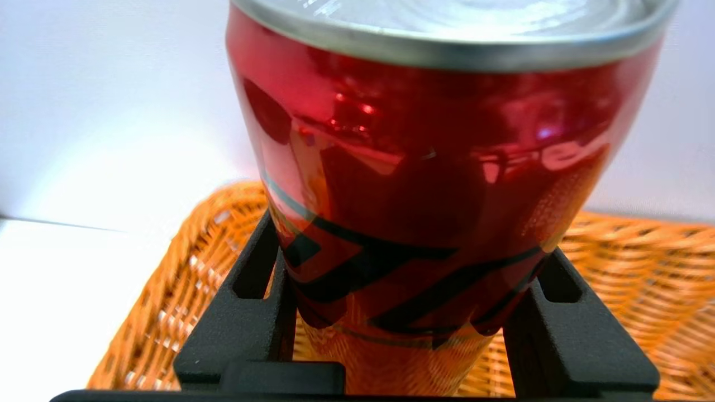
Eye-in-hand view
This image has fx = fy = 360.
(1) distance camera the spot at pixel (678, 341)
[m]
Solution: roughly 0.173 m
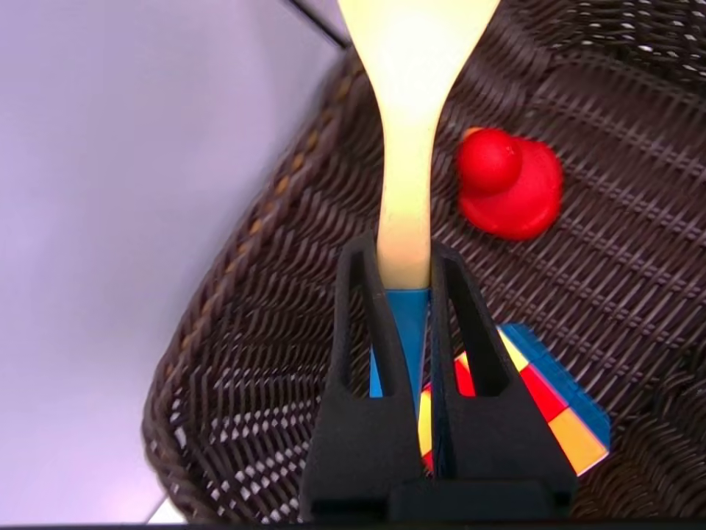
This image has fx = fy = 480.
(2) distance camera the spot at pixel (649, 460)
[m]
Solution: roughly 0.177 m
